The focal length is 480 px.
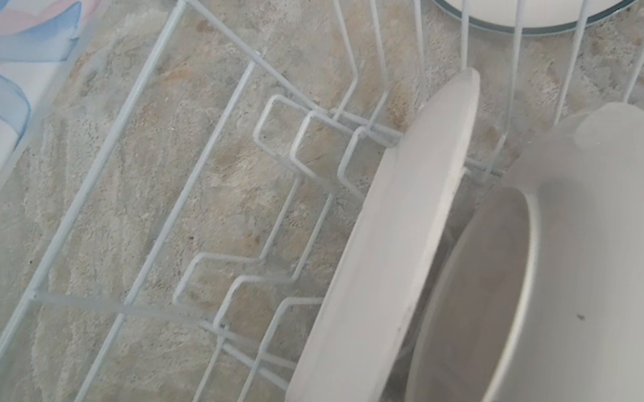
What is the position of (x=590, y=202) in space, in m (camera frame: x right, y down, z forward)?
(0.077, 0.000, 0.130)

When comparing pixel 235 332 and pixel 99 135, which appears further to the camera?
pixel 99 135

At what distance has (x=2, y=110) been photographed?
43.7 cm

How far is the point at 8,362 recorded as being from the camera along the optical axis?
379mm

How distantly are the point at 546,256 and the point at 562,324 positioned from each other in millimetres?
22

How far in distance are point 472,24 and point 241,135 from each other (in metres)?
0.173

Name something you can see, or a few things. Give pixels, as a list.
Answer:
- rearmost standing plate (388,256)

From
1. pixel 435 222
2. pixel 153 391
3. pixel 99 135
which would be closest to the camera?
pixel 435 222

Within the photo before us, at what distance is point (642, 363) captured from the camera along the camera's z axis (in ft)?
0.319

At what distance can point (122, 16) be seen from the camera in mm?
420

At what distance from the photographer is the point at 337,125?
31.5 centimetres

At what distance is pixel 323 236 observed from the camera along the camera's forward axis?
30.8 cm

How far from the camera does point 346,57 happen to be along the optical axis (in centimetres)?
33.0

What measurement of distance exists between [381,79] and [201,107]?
5.46 inches

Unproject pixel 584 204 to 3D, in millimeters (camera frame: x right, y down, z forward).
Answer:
(76, 1, 132)

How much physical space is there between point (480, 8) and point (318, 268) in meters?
0.187

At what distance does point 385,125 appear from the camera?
12.13 inches

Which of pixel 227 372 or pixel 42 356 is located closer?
pixel 227 372
